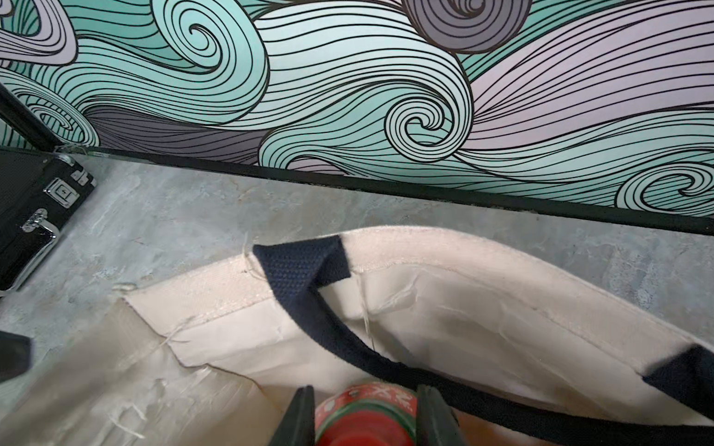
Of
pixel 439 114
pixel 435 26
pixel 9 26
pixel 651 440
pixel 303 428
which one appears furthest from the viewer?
pixel 9 26

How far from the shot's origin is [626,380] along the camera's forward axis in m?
0.121

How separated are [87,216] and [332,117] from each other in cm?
40.9

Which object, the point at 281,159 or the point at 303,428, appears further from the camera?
the point at 281,159

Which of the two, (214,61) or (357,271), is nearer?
(357,271)

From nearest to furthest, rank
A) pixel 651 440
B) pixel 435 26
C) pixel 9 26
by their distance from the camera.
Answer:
pixel 651 440
pixel 435 26
pixel 9 26

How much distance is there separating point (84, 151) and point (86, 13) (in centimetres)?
28.0

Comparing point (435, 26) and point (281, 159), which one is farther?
point (281, 159)

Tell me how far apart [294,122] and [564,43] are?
0.341m

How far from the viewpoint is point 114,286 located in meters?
0.419

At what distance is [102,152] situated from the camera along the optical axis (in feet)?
1.889

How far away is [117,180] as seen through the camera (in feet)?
1.735

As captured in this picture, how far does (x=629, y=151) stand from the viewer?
14.76 inches

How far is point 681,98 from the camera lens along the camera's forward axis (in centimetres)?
32.0

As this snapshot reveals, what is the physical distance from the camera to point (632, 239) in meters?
0.404

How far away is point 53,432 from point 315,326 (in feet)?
0.370

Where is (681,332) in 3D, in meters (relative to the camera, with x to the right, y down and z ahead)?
(0.112, 0.036, 0.104)

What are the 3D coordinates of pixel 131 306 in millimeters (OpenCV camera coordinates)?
(-109, 38, 152)

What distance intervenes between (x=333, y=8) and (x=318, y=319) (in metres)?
0.321

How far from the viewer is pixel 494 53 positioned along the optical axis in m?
0.334

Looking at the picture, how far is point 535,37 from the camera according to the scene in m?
0.314

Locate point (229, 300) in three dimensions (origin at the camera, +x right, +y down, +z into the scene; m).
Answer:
(-0.064, 0.037, 0.156)

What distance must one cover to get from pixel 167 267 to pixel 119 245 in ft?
0.302
